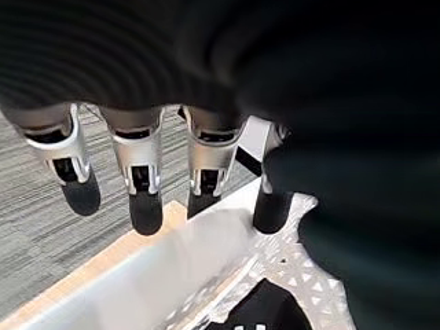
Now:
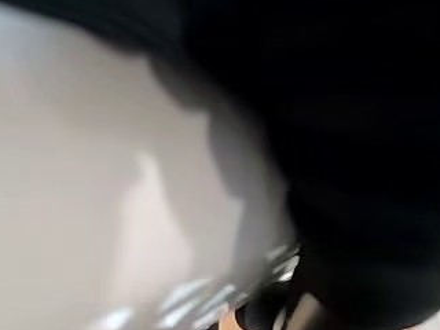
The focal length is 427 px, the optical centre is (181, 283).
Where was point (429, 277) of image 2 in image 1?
on the gripper
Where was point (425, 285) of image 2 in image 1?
on the gripper
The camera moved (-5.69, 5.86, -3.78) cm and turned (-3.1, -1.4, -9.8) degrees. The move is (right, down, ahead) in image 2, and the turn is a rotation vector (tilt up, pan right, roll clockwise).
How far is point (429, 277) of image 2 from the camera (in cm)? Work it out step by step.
Match in image 1: it moves with the camera, so can't triangulate
Depth by eye ≈ 6.8 cm
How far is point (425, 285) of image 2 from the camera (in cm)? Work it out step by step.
Match in image 1: it moves with the camera, so can't triangulate
Depth by eye ≈ 7.0 cm
